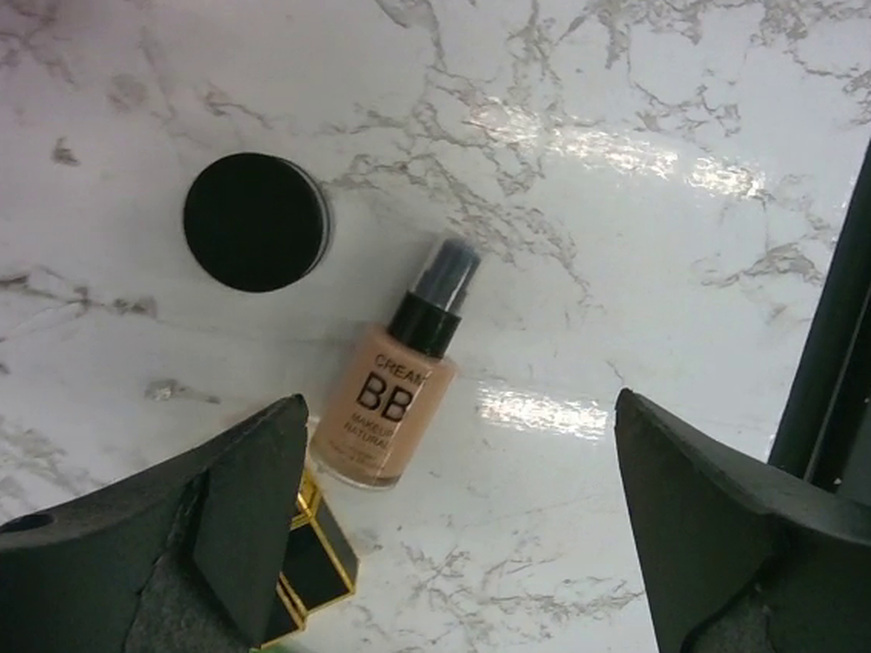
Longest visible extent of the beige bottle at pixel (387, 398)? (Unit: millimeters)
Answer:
about 96 millimeters
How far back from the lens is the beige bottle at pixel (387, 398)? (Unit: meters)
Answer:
about 0.211 meters
